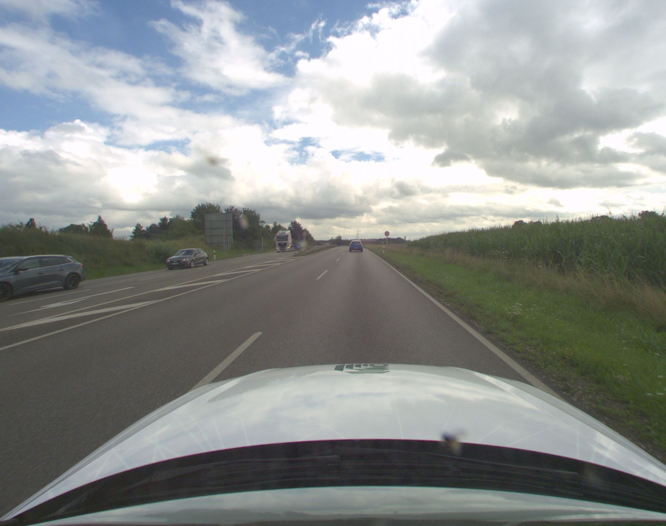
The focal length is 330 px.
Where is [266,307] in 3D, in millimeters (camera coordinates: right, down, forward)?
(-1525, 1013, 8027)

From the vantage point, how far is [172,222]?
5873 cm

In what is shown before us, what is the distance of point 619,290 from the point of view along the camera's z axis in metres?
6.61

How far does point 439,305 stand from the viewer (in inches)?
300

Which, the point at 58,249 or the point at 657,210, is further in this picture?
the point at 58,249

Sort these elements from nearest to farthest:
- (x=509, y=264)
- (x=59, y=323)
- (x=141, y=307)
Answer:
(x=59, y=323), (x=141, y=307), (x=509, y=264)

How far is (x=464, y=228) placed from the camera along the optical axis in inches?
1176

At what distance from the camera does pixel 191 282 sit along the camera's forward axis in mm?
14237

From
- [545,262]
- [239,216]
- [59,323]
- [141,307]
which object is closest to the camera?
[59,323]

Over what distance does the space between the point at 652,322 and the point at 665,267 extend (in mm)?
3844

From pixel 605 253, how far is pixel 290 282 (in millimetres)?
10065

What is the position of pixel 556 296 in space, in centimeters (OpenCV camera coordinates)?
(598, 86, 845)

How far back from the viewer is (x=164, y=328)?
6484 millimetres

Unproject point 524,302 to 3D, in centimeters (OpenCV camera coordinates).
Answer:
(460, 93, 764)

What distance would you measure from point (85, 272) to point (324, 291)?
11356 millimetres

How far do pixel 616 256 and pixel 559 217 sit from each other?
8.83 m

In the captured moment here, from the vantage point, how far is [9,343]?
589 centimetres

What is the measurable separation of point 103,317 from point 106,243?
26.5 meters

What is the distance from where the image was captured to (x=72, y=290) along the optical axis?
46.1 ft

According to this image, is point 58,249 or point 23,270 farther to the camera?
point 58,249

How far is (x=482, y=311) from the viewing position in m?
7.08

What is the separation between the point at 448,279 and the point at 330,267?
8621 millimetres

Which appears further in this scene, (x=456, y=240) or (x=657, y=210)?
(x=456, y=240)
